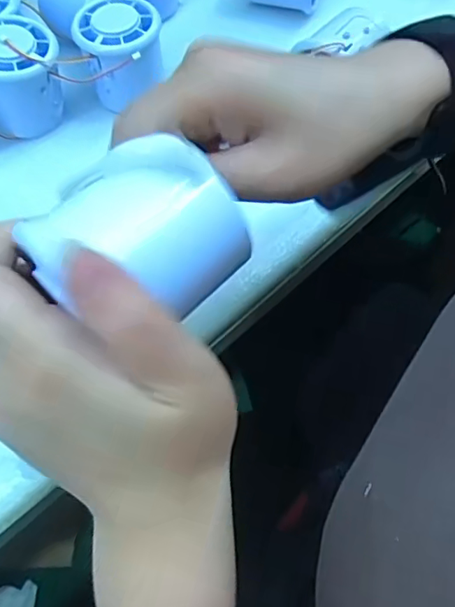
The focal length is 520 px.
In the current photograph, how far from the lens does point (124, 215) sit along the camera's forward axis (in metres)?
0.16

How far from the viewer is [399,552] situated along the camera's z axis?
15.2 centimetres

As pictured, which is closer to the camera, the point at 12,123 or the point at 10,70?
the point at 10,70

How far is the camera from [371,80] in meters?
0.18

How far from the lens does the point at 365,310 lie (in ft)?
1.66

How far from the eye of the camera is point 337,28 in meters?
0.32

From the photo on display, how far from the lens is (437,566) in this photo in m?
0.14

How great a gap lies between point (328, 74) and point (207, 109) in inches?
1.86

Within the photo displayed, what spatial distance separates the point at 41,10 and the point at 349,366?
1.339 feet

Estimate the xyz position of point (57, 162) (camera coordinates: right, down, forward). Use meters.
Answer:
(-0.113, -0.095, 0.349)

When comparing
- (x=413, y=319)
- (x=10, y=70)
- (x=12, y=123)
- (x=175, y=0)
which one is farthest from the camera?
(x=413, y=319)

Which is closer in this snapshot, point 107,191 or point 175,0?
point 107,191

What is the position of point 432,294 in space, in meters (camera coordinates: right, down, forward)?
(0.196, -0.009, 0.494)

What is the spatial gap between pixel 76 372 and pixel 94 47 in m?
0.26

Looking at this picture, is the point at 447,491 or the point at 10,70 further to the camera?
the point at 10,70

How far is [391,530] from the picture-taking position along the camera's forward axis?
0.16 m

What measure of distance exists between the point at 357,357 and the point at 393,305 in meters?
0.07

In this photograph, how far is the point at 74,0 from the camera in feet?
1.20

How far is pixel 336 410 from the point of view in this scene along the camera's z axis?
53.4cm

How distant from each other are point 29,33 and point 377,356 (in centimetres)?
40.4

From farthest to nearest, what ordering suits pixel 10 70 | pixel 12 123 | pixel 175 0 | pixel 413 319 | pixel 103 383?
pixel 413 319, pixel 175 0, pixel 12 123, pixel 10 70, pixel 103 383

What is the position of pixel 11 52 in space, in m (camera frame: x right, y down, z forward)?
(-0.130, -0.152, 0.311)

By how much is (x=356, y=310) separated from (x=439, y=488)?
1.175 feet
